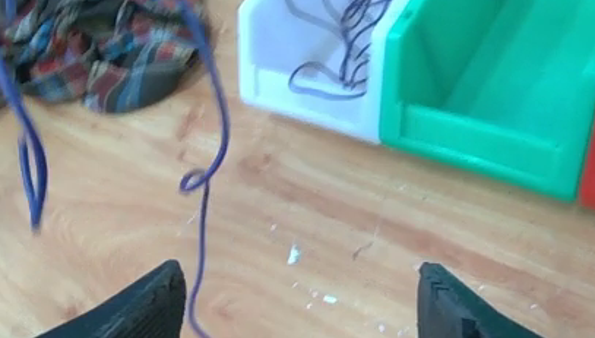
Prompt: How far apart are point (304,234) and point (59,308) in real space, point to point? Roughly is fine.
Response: My estimate is 8 in.

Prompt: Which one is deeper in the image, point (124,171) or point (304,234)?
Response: Point (124,171) is further.

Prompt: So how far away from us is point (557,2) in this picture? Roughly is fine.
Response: 17 in from the camera.

